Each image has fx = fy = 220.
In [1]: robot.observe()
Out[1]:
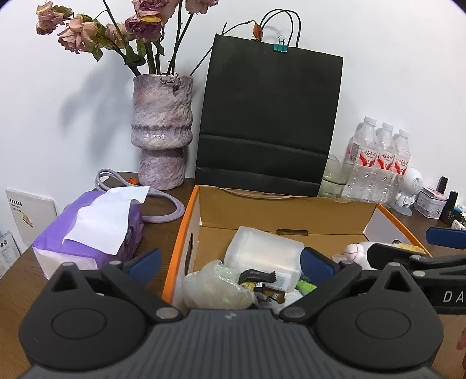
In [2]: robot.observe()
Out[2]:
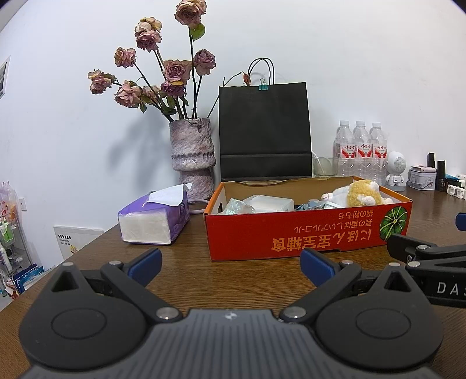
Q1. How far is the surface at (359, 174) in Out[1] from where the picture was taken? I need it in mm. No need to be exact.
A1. 478

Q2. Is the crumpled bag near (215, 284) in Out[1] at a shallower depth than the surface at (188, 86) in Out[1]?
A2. Yes.

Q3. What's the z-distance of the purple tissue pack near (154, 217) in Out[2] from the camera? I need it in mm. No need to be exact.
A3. 349

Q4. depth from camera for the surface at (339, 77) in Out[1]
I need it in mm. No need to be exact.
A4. 327

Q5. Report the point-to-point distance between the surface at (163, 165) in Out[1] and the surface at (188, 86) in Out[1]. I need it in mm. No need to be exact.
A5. 171

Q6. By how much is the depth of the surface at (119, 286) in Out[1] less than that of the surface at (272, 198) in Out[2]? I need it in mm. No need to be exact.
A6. 339

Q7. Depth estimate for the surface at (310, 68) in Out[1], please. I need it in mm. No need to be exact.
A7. 338

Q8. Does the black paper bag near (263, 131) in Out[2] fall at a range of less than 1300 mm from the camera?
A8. Yes.

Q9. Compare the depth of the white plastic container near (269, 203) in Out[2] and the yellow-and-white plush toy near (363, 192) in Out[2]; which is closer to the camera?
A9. yellow-and-white plush toy

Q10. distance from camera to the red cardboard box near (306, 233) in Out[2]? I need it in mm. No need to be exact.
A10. 280

